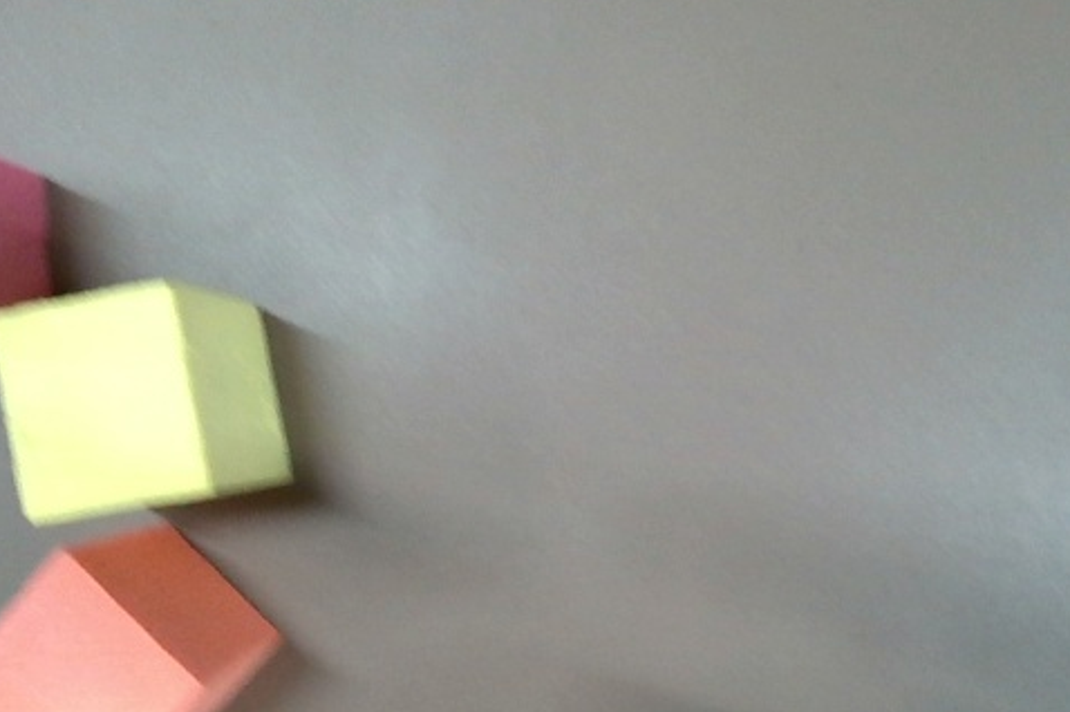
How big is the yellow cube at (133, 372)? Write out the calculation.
True size ~ 6.5 cm
Edges: (118, 288), (159, 505)
Apparent size = sqrt((159 - 118)**2 + (505 - 288)**2) = 221 px
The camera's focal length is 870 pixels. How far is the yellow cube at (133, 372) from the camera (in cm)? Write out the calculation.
Distance = focal length * true size / apparent size = 870 * 6.5 / 221 = 25.6 cm
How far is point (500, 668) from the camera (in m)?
0.310
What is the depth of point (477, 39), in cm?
29.2
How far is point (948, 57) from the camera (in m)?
0.279
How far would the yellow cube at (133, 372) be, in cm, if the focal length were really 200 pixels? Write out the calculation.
Distance = focal length * true size / apparent size = 200 * 6.5 / 221 = 5.9 cm
